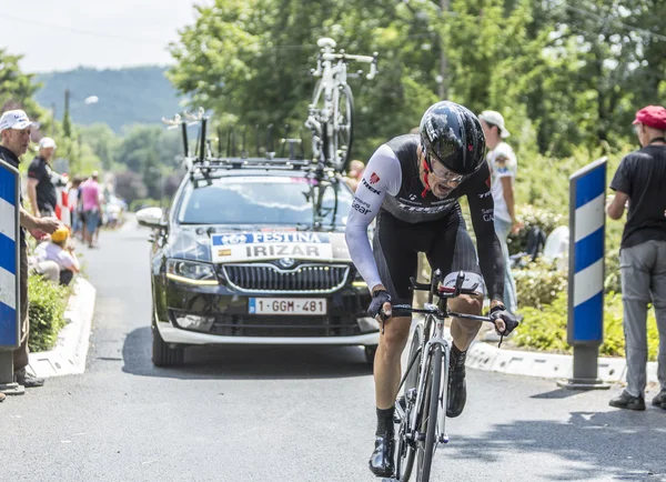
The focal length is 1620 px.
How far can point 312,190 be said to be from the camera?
47.5ft

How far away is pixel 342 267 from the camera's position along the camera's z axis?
12662 mm

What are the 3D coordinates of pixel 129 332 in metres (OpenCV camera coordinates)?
(-2.04, 0.92, 16.30)

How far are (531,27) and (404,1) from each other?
19.0ft

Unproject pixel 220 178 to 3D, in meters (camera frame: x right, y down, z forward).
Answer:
(-1.01, -0.56, 14.56)

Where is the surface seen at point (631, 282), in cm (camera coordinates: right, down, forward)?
(201, 28, 1096)

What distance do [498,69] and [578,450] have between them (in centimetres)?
2839

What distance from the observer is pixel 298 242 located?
12.9 m

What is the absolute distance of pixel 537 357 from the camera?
42.5ft

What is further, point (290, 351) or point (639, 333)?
point (290, 351)

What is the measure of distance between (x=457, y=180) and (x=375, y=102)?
46801 mm

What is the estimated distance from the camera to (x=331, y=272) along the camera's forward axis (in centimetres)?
1262

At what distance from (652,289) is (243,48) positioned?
45.8 meters

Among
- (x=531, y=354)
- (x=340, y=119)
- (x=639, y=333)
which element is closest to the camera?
(x=639, y=333)

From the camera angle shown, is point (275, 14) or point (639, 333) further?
point (275, 14)

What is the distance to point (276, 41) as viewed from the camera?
2198 inches

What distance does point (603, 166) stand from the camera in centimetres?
1197

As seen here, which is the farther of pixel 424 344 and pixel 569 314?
pixel 569 314

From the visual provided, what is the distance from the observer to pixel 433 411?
21.2 ft

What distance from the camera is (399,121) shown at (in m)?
50.8

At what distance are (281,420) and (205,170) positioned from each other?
17.0 feet

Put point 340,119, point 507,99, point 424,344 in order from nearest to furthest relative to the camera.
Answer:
point 424,344, point 340,119, point 507,99

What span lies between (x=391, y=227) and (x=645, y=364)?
3.85 meters
